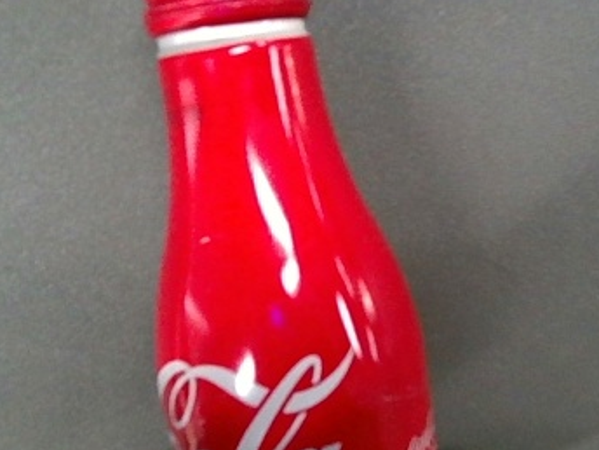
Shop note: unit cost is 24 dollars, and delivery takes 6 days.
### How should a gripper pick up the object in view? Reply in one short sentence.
Grip it gently around its smooth, curved body so it doesn't slip or dent.

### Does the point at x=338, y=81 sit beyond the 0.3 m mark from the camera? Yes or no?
no

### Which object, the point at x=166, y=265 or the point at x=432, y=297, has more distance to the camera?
the point at x=432, y=297

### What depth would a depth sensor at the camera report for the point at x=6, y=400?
0.16 m

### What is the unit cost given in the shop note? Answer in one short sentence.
The unit cost is 24 dollars.

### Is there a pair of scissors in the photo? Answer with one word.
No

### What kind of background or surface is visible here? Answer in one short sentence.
It is a plain grey surface.

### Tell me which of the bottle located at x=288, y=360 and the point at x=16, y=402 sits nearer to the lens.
the bottle located at x=288, y=360

